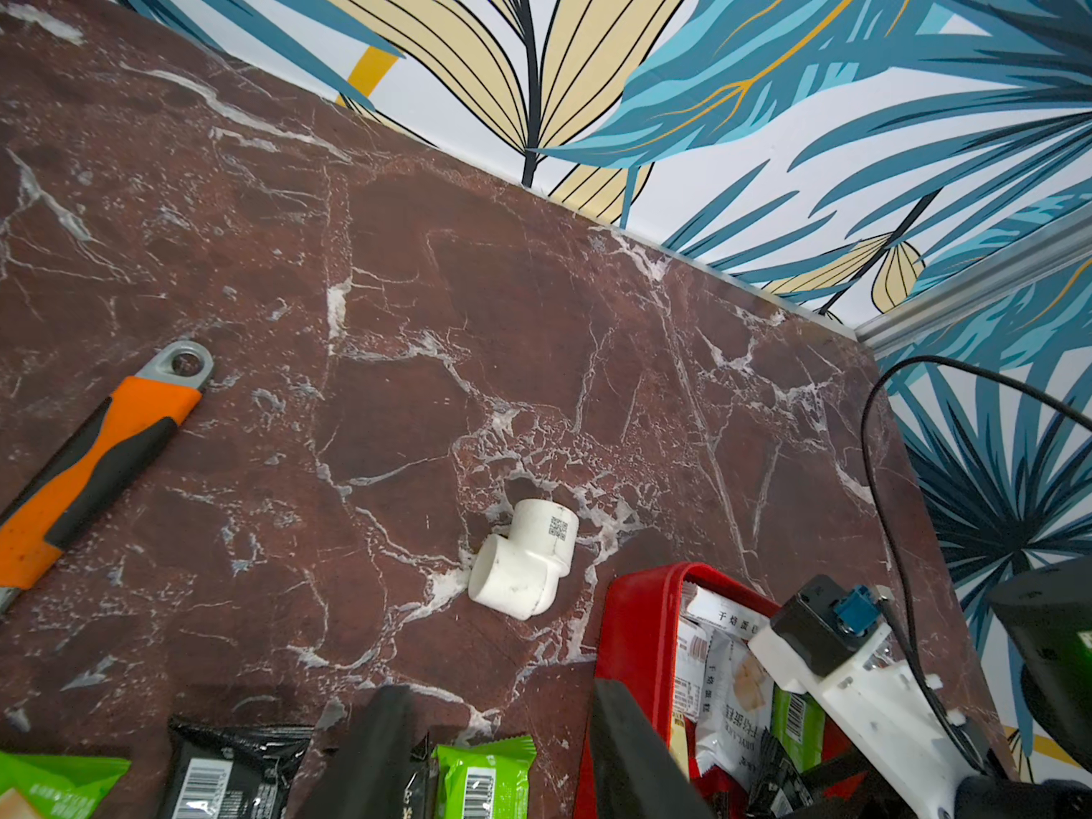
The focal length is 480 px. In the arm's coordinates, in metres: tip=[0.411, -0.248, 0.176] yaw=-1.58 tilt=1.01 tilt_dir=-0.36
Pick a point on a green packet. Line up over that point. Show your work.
Green packet: pixel (482, 775)
Spot straight below the gripper: (330, 688)
Error right in the picture ≈ 0.070 m
Error up in the picture ≈ -0.034 m
Picture right, in the arm's axes = (cos(yaw), sin(yaw)) = (cos(-1.58), sin(-1.58)) = (-0.009, -1.000)
Picture up, in the arm's axes = (-sin(yaw), cos(yaw)) = (1.000, -0.009)
Move = error right · picture right + error up · picture up = 0.070 · (-0.009, -1.000) + (-0.034) · (1.000, -0.009) = (-0.035, -0.070) m
Target = tip + move = (0.411, -0.248) + (-0.035, -0.070) = (0.376, -0.318) m
Length of the move = √((-0.035)² + (-0.070)²) = 0.078 m
Lined up before moving (within 0.02 m)? 0.078 ≥ 0.02, so no
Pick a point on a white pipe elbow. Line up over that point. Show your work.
White pipe elbow: pixel (521, 566)
Spot straight below the gripper: (330, 688)
Error right in the picture ≈ 0.081 m
Error up in the picture ≈ 0.052 m
Picture right, in the arm's axes = (cos(yaw), sin(yaw)) = (cos(-1.58), sin(-1.58)) = (-0.009, -1.000)
Picture up, in the arm's axes = (-sin(yaw), cos(yaw)) = (1.000, -0.009)
Move = error right · picture right + error up · picture up = 0.081 · (-0.009, -1.000) + 0.052 · (1.000, -0.009) = (0.051, -0.081) m
Target = tip + move = (0.411, -0.248) + (0.051, -0.081) = (0.462, -0.329) m
Length of the move = √(0.051² + (-0.081)²) = 0.096 m
Lined up before moving (within 0.02 m)? 0.096 ≥ 0.02, so no
